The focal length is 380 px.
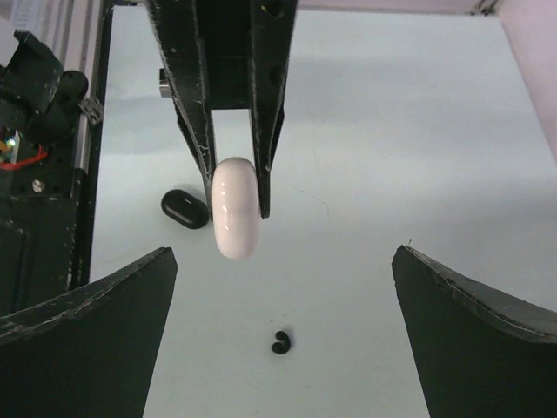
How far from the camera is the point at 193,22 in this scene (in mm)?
171

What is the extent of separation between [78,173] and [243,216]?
407 mm

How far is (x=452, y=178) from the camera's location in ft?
1.852

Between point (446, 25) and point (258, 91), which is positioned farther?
point (446, 25)

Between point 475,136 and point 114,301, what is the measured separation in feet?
2.083

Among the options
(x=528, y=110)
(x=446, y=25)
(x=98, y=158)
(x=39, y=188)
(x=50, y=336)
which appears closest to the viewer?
(x=50, y=336)

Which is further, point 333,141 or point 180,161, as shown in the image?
point 333,141

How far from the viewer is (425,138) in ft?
1.926

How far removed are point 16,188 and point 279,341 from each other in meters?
0.386

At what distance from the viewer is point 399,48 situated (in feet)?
2.129

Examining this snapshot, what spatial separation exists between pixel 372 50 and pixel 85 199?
51.2 cm

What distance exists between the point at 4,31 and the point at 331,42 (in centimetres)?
46.1

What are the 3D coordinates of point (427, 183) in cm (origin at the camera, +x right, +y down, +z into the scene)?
(22.4, -3.9, 55.7)

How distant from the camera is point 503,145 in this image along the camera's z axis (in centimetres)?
59.7

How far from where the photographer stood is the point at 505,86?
0.644 metres

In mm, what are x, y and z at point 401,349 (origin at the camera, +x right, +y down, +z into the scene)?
(155, 177, 465)

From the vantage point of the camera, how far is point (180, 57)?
0.180 meters

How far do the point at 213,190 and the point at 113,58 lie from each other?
0.503m

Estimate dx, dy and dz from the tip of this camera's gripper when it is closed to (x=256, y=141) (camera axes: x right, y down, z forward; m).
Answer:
(-0.015, -0.055, 0.056)

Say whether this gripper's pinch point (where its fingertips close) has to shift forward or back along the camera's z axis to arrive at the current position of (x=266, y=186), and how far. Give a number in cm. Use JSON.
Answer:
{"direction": "forward", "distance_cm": 6.6}

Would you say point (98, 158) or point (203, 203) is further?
point (98, 158)

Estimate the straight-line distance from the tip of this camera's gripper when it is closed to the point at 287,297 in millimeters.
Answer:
340

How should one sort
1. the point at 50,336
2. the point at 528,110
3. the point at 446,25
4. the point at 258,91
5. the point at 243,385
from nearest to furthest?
1. the point at 50,336
2. the point at 258,91
3. the point at 243,385
4. the point at 528,110
5. the point at 446,25

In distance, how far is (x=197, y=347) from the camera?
0.444m

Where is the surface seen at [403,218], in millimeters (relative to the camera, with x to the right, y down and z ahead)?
(179, 13, 532)

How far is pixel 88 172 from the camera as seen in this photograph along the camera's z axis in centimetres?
52.4

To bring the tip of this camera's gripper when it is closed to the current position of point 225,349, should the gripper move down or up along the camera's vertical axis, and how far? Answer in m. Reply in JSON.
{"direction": "down", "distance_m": 0.150}
